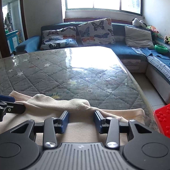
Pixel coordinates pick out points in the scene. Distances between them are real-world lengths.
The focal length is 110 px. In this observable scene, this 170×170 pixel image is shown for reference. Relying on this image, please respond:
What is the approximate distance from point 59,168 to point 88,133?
0.090m

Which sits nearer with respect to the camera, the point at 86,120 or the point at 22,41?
the point at 86,120

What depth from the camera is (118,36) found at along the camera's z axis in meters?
1.780

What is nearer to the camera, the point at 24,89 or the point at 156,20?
the point at 24,89

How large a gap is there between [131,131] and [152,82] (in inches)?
60.60

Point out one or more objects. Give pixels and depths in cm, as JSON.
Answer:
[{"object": "blue corner sofa", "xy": [130, 53], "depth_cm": 136.7}]

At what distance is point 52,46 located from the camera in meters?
1.491

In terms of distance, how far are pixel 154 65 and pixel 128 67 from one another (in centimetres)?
39.1

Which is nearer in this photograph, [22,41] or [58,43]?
[58,43]

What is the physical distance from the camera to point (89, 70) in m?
0.305

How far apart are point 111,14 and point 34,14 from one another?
1762mm

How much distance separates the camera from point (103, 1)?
2.053 m

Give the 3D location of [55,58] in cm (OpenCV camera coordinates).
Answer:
(-11.2, -10.2, 38.9)

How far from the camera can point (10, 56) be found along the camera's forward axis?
222.1cm

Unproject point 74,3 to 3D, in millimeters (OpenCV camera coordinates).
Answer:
(-243, -2054, 2063)

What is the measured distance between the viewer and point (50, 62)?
0.359 meters

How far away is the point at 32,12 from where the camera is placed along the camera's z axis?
1518 millimetres

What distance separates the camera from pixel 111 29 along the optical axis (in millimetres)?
1635
